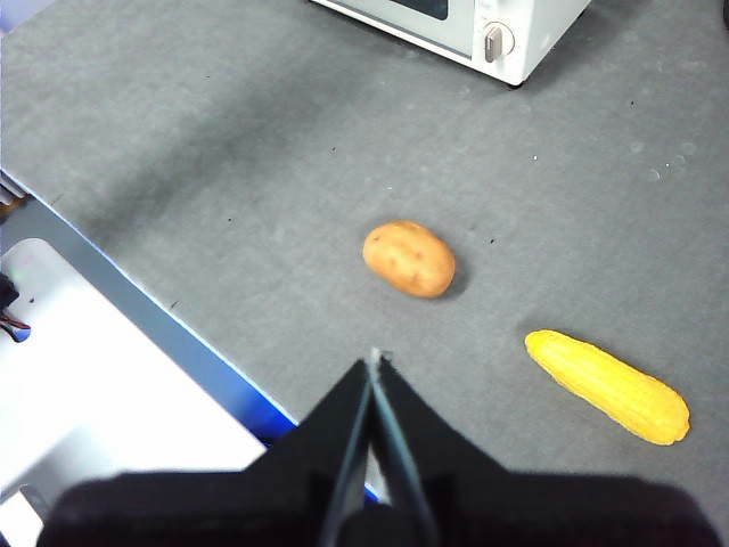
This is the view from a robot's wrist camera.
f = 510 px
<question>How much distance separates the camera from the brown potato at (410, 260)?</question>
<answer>459 millimeters</answer>
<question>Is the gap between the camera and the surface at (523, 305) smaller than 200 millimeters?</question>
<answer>no</answer>
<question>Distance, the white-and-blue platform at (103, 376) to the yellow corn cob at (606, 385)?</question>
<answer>446 millimeters</answer>
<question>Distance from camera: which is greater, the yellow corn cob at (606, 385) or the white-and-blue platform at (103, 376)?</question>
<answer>the white-and-blue platform</answer>
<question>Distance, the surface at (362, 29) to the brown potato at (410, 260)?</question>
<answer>385 millimeters</answer>
